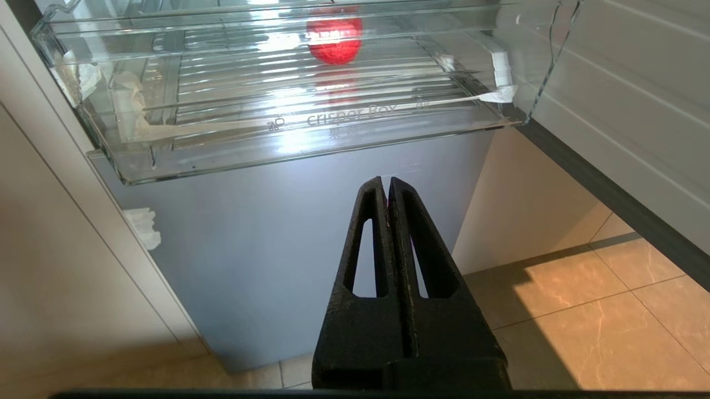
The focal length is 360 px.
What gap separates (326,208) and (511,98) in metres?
0.347

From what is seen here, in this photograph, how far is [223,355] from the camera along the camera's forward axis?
91.8 centimetres

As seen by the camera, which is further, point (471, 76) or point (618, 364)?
point (618, 364)

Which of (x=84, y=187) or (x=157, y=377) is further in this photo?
(x=157, y=377)

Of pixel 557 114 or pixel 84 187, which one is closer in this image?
pixel 557 114

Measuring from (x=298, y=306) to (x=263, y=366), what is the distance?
31.3 cm

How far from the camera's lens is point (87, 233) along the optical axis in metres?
0.633

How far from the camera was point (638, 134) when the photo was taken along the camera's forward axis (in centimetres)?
35.6

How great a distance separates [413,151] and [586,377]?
35.92 inches

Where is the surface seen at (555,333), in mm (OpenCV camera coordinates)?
(624, 413, 1109)

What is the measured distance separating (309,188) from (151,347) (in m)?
0.719

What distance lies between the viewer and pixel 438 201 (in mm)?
729

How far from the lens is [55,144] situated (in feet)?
1.682

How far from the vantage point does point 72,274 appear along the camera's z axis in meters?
0.688

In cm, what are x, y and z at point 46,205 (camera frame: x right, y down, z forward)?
(-50.4, 0.6, 57.3)

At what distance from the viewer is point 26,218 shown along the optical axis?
579 mm

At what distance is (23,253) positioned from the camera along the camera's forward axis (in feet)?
2.058
